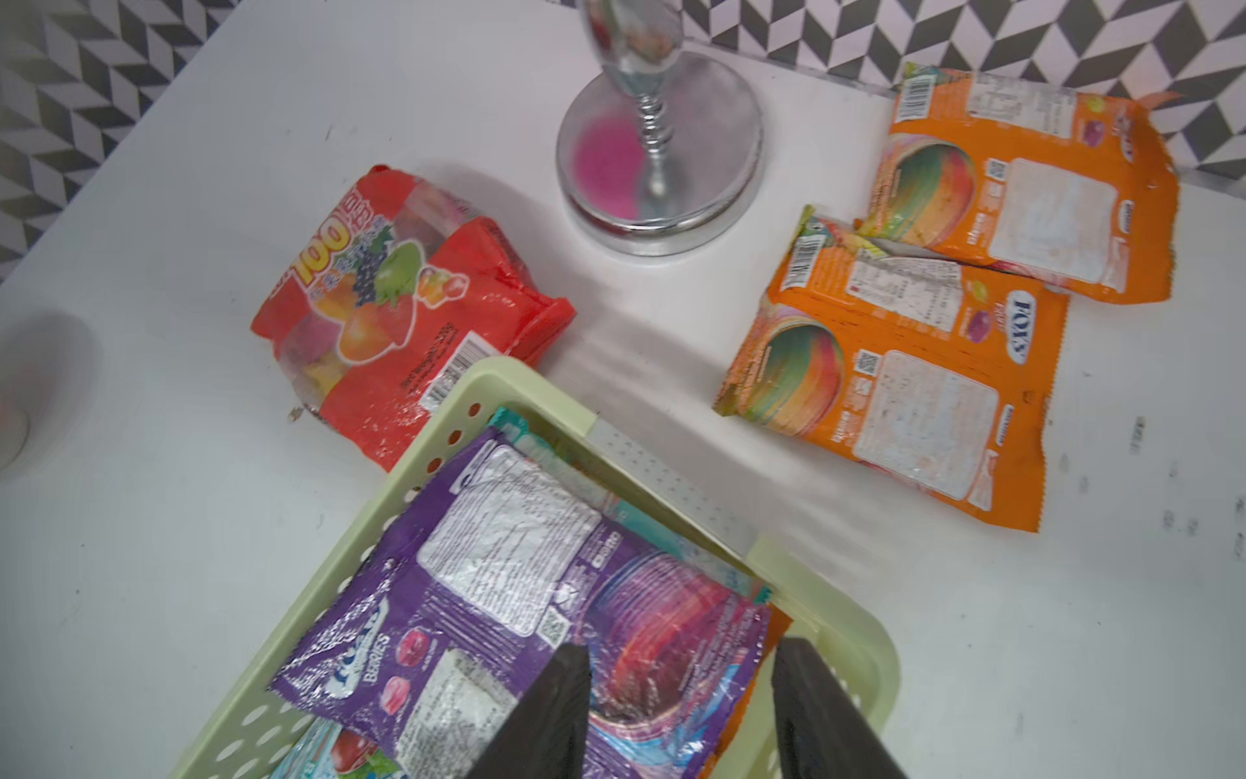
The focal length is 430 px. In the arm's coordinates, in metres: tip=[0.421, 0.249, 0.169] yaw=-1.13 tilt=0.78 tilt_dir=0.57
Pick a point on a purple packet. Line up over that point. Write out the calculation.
Purple packet: pixel (500, 572)
Going straight down, the gripper lands at: (679, 605)
Gap right in the picture ≈ -0.078 m
Gap up in the picture ≈ 0.010 m
Picture right, in the arm's axes = (cos(yaw), sin(yaw)) = (cos(-1.13), sin(-1.13)) = (0.427, -0.904)
Picture up, in the arm's axes = (-sin(yaw), cos(yaw)) = (0.904, 0.427)
Move = gap right × picture right + gap up × picture up = -0.078 × (0.427, -0.904) + 0.010 × (0.904, 0.427) = (-0.024, 0.075) m
Goal = tip + move = (0.421, 0.249) + (-0.024, 0.075) = (0.397, 0.324) m
Distance to move = √((-0.024)² + 0.075²) = 0.079 m
Already lined up (within 0.02 m)? 0.079 ≥ 0.02, so no
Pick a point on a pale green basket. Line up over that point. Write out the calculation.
Pale green basket: pixel (253, 728)
Going straight down, the gripper lands at: (679, 605)
Gap right in the picture ≈ -0.201 m
Gap up in the picture ≈ -0.056 m
Picture right, in the arm's axes = (cos(yaw), sin(yaw)) = (cos(-1.13), sin(-1.13)) = (0.427, -0.904)
Picture up, in the arm's axes = (-sin(yaw), cos(yaw)) = (0.904, 0.427)
Move = gap right × picture right + gap up × picture up = -0.201 × (0.427, -0.904) + (-0.056) × (0.904, 0.427) = (-0.136, 0.158) m
Goal = tip + move = (0.421, 0.249) + (-0.136, 0.158) = (0.285, 0.407) m
Distance to move = √((-0.136)² + 0.158²) = 0.208 m
Already lined up (within 0.02 m)? 0.208 ≥ 0.02, so no
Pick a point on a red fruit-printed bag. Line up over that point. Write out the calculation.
Red fruit-printed bag: pixel (404, 296)
Going straight down, the gripper lands at: (679, 605)
Gap right in the picture ≈ -0.167 m
Gap up in the picture ≈ 0.155 m
Picture right, in the arm's axes = (cos(yaw), sin(yaw)) = (cos(-1.13), sin(-1.13)) = (0.427, -0.904)
Picture up, in the arm's axes = (-sin(yaw), cos(yaw)) = (0.904, 0.427)
Move = gap right × picture right + gap up × picture up = -0.167 × (0.427, -0.904) + 0.155 × (0.904, 0.427) = (0.069, 0.217) m
Goal = tip + move = (0.421, 0.249) + (0.069, 0.217) = (0.490, 0.466) m
Distance to move = √(0.069² + 0.217²) = 0.228 m
Already lined up (within 0.02 m)? 0.228 ≥ 0.02, so no
